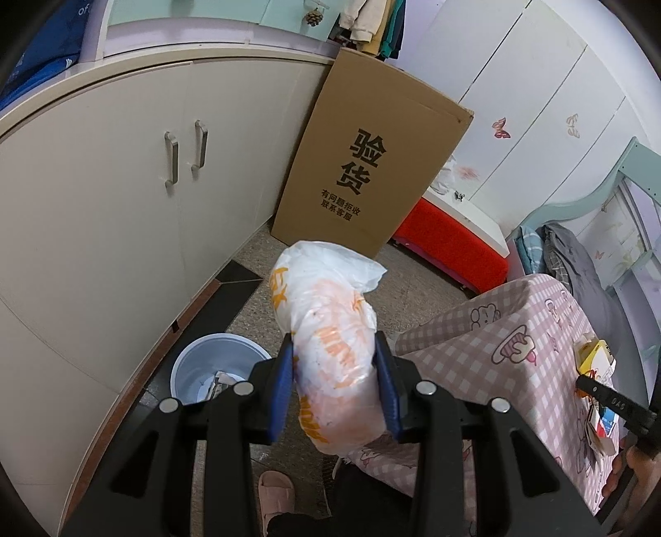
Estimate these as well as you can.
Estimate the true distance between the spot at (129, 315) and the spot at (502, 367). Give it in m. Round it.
Best guess: 0.64 metres.

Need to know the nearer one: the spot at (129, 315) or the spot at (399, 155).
The spot at (129, 315), I think.

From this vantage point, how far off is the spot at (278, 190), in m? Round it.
0.95 metres or so.

